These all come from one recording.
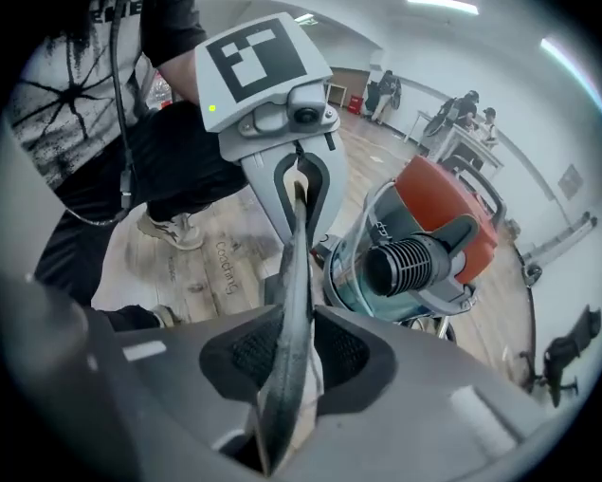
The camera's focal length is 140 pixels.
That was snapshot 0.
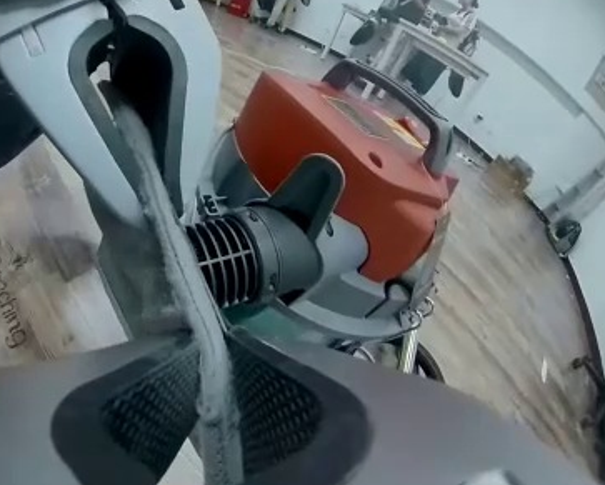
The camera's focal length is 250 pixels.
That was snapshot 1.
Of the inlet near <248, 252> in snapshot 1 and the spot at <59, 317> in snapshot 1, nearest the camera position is the inlet near <248, 252> in snapshot 1.
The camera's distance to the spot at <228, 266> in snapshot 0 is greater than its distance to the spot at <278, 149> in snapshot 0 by 35 centimetres.
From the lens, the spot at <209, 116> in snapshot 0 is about 7 centimetres away.
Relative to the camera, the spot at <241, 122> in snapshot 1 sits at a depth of 20 centimetres.
